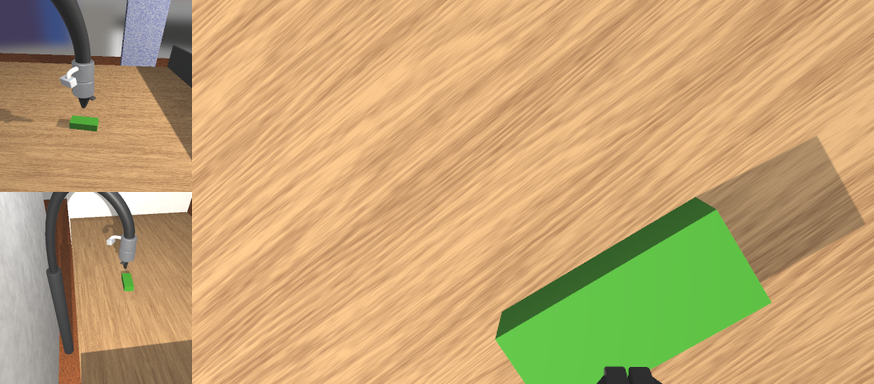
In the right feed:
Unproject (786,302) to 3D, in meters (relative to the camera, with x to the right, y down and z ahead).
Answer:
(0.133, 0.058, 0.255)

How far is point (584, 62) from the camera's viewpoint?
0.239m

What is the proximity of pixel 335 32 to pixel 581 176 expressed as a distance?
143 millimetres

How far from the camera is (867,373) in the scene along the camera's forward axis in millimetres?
260

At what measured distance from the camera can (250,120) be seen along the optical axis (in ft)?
0.822

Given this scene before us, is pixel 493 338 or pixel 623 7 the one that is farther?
pixel 493 338

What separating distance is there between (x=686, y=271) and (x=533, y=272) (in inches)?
3.11

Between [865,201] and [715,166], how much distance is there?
0.078m

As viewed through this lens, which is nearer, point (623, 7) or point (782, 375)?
point (623, 7)

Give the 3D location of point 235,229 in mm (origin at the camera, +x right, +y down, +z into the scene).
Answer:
(-160, 20, 260)

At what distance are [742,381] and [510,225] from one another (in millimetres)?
152

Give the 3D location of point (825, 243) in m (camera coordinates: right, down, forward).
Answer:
(0.151, 0.026, 0.249)

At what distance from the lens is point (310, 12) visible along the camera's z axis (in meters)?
0.240

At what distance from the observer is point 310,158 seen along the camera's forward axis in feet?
0.828

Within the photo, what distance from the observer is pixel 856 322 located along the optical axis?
0.839 feet

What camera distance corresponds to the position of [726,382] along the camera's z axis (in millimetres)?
264

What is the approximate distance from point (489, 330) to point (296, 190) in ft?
0.417

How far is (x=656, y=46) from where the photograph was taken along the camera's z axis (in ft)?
0.776

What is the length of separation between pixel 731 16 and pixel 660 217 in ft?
0.339

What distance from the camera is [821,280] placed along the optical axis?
0.253 m

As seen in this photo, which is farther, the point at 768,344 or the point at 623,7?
the point at 768,344
